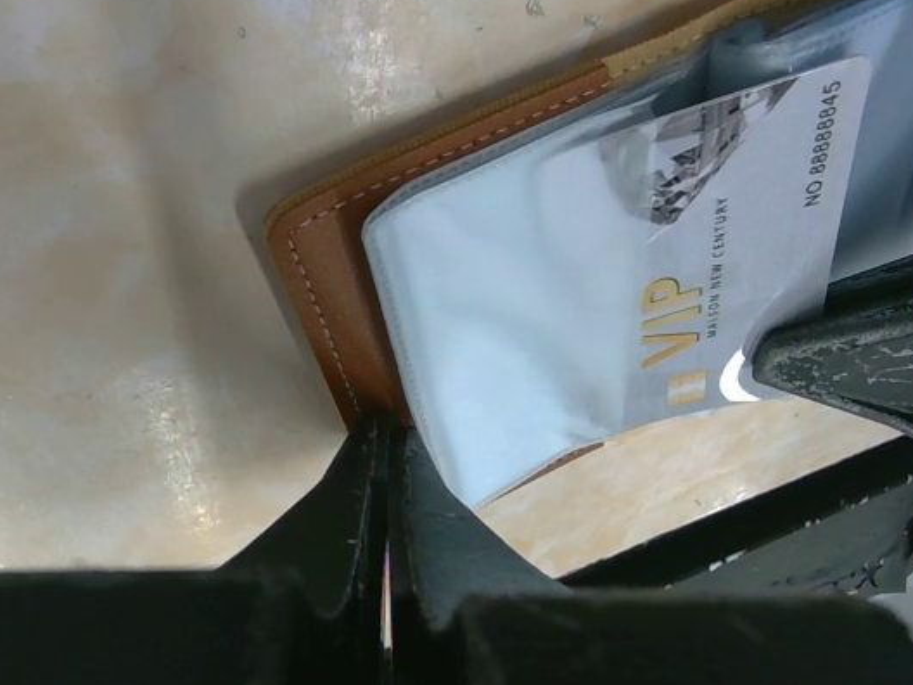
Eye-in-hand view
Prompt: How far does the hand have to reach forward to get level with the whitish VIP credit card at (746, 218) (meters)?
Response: 0.023 m

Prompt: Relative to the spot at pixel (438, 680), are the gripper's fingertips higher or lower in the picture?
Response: higher

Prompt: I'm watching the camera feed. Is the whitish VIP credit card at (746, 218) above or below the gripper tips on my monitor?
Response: above

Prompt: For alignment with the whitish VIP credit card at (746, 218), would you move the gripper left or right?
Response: right

